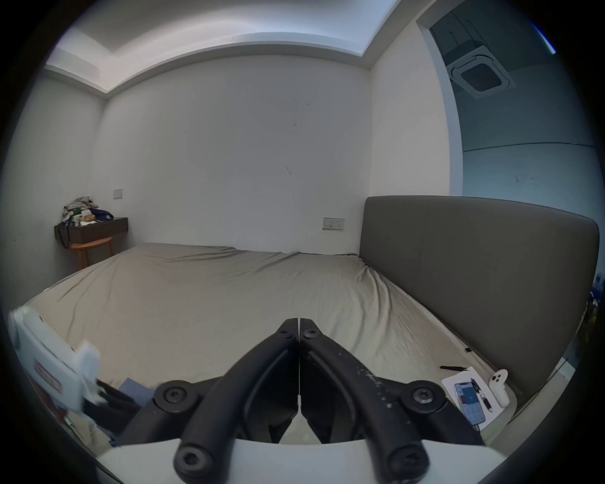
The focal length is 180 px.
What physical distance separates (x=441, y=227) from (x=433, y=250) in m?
0.107

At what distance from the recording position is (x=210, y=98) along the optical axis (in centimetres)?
108.1

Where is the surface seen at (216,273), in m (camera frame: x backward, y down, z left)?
(-0.897, 0.169, 0.471)

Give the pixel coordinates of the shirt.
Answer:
[135, 389]

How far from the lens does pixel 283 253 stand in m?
1.382

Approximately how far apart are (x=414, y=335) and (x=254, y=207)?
128.8cm

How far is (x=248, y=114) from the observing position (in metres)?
1.165

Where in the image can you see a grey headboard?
[474,277]

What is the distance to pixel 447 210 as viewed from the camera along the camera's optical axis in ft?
1.814

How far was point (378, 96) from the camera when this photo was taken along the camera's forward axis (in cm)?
110.2

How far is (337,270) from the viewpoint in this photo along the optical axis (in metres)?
1.107

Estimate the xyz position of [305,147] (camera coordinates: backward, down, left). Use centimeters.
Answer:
(-127.4, -74.3, -1.9)

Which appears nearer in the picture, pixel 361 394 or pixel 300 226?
pixel 361 394

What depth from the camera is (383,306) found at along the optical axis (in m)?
0.691

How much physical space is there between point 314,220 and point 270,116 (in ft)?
3.042

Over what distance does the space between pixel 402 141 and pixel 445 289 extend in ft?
3.004

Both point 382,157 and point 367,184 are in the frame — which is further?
point 367,184

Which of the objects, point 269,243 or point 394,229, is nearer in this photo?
point 394,229

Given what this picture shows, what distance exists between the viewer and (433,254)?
2.073 ft
